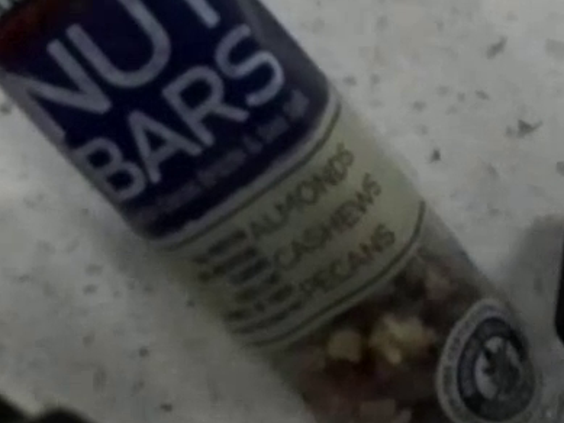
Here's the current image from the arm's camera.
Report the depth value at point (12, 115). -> Somewhere near 15.6 centimetres.
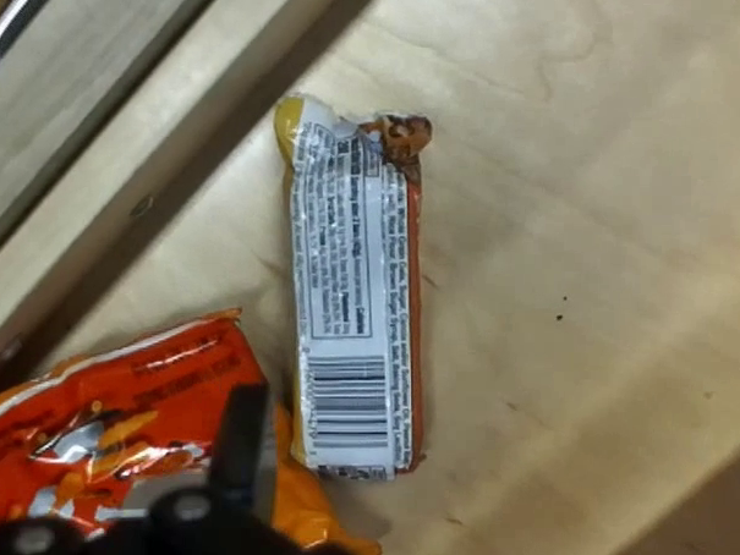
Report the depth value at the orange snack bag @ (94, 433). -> Somewhere near 27.7 centimetres.
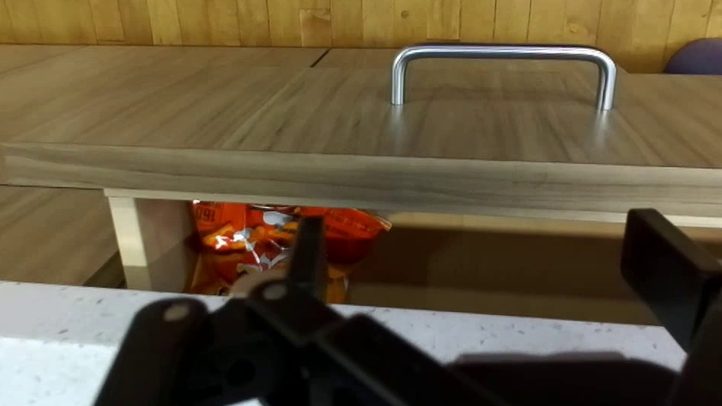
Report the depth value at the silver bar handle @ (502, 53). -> Somewhere near 27.9 centimetres.
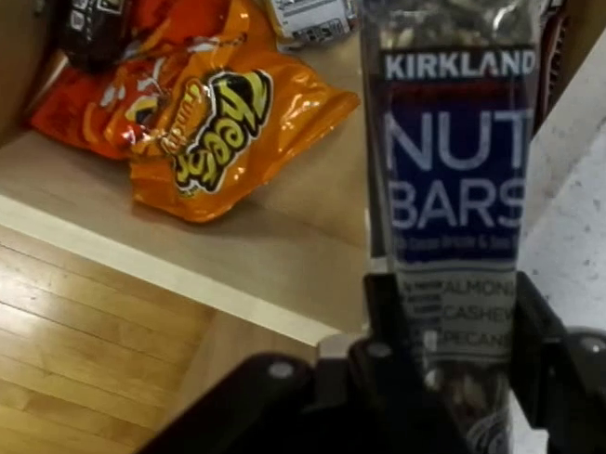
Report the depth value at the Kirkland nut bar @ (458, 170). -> Somewhere near 13.4 centimetres.
